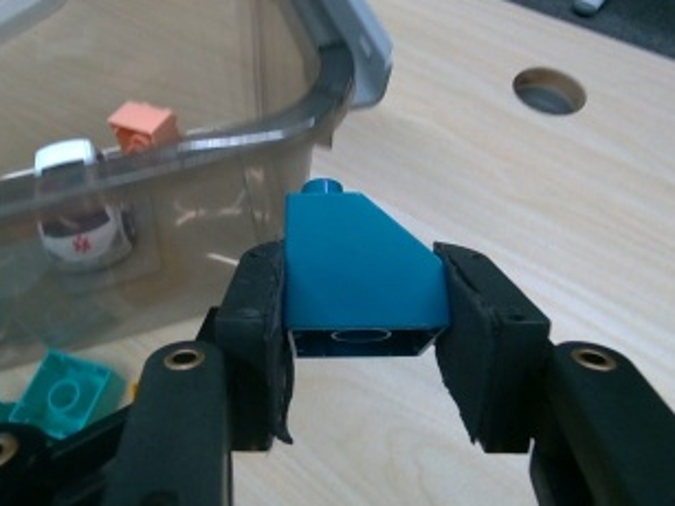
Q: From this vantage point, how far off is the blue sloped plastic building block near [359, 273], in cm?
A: 9 centimetres
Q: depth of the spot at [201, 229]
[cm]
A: 17 centimetres
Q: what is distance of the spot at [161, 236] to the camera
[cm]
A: 16 centimetres
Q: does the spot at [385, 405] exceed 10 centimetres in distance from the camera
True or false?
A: True
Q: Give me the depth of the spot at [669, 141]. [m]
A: 0.32 metres
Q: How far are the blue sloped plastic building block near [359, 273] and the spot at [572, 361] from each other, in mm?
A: 40 millimetres
